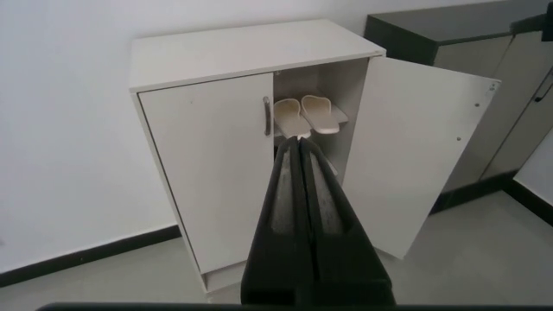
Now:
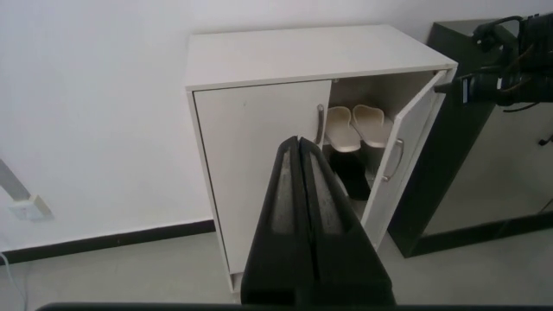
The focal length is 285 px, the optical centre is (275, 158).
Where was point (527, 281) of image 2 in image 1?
[473, 242]
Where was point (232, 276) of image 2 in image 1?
[204, 275]
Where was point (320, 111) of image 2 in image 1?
[267, 103]
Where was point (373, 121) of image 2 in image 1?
[322, 109]
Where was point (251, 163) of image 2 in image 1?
[207, 159]
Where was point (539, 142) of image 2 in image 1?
hidden
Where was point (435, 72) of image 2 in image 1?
[368, 58]
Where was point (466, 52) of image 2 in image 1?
[396, 40]
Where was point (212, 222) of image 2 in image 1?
[176, 227]
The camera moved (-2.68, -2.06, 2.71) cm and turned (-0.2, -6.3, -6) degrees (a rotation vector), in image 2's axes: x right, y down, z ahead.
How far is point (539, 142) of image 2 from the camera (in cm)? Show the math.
In image 1: hidden, so can't triangulate
Depth by eye: about 74.3 cm
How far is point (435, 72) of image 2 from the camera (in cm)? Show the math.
In image 1: (368, 58)
Lens distortion: small
Without the rotation = (368, 58) rotated by (0.2, 6.3, 6) degrees = (415, 65)
Parallax in x = 415 - 435 = -20 px
Pixels from centre = 415 - 275 = 140 px
Depth = (focal length * move right - pixels from centre * move ahead) / parallax = (285 * (-2.68) - 140 * 2.71) / (-20) = (-763.8 - 379.4) / (-20) = -1143.2 / (-20) = 57.2 cm
